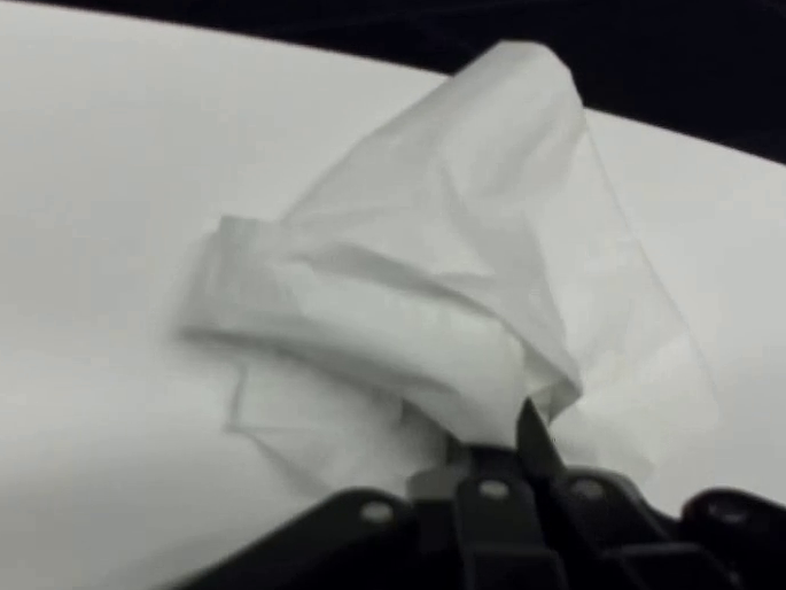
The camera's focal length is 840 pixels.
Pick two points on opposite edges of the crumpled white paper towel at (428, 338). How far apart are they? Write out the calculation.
True size ~ 9.3 cm
Edges: (245, 436), (632, 229)
Apparent size = sqrt((632 - 245)**2 + (436 - 229)**2) = 439 px
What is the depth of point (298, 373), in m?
0.167
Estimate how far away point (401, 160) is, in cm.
16.5
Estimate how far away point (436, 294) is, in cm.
15.8
